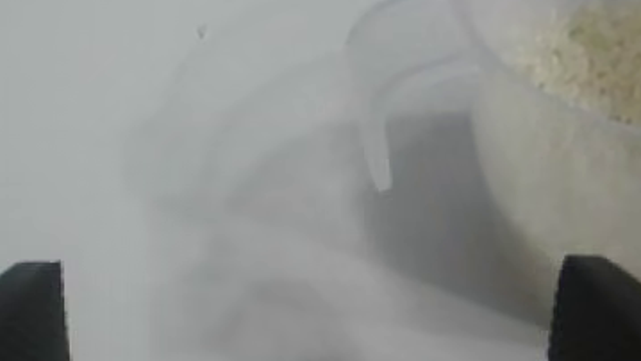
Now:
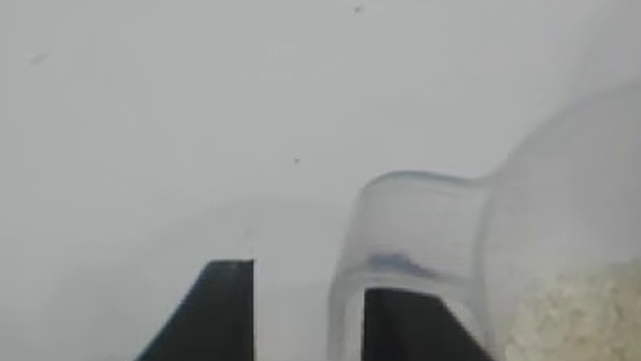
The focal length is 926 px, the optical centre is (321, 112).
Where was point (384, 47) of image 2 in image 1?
out of view
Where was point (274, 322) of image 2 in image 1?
[219, 74]
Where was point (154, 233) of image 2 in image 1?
[120, 15]
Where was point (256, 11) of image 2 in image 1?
out of view
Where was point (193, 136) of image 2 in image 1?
out of view
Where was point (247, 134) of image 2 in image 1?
out of view
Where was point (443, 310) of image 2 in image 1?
on the gripper
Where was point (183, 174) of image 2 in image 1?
out of view
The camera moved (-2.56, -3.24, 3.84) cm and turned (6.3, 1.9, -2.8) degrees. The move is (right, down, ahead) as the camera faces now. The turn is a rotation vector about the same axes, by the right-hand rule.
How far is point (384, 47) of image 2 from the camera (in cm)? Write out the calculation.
Match in image 1: out of view, so can't triangulate
Estimated depth ≈ 27.6 cm
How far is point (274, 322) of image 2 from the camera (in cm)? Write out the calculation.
Match in image 1: (219, 74)
Lens distortion: small
With the camera's turn undone = (219, 74) rotated by (-6.3, -1.9, 2.8) degrees = (187, 170)
Shift in y = 170 - 322 = -152 px
Pixels from centre = 170 - 112 = 58 px
Depth = (focal length * move down - pixels from centre * move ahead) / shift = (926 * (-3.24) - 58 * 3.84) / (-152) = (-3000.24 - 222.72) / (-152) = -3222.96 / (-152) = 21.2 cm
